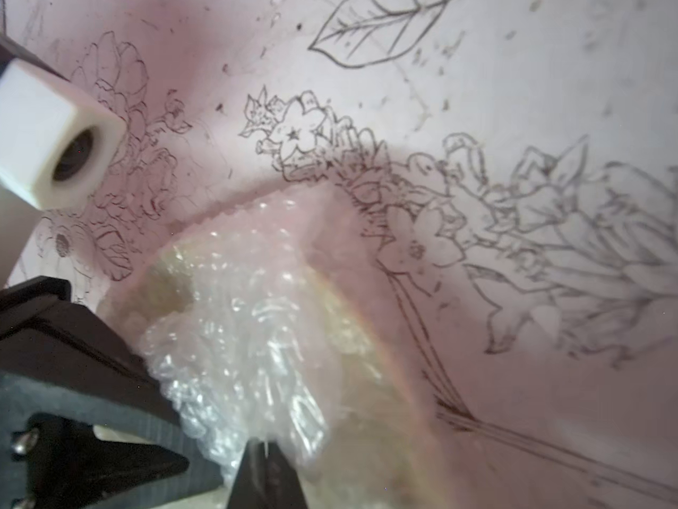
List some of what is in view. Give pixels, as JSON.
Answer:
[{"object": "cream dinner plate", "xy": [168, 282]}]

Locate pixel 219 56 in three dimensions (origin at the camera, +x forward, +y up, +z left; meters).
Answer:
(0.139, 0.075, 0.049)

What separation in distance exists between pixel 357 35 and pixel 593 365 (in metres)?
0.10

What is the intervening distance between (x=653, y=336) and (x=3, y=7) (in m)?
0.47

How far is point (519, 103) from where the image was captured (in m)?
0.09

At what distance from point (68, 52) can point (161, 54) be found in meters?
0.12

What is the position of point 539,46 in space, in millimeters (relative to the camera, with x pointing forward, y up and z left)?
(91, 43, -43)

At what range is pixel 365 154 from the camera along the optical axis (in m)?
0.11

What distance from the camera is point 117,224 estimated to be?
17.7cm

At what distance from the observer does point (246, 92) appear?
0.13 metres

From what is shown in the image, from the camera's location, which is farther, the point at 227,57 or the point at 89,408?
the point at 227,57

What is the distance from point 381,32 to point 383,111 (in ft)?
0.07

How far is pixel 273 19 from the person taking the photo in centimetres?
12.6

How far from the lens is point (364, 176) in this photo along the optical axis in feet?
0.36

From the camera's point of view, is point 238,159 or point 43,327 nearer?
point 43,327

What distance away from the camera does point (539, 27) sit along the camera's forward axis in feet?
0.30

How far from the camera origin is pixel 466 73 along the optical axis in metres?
0.10
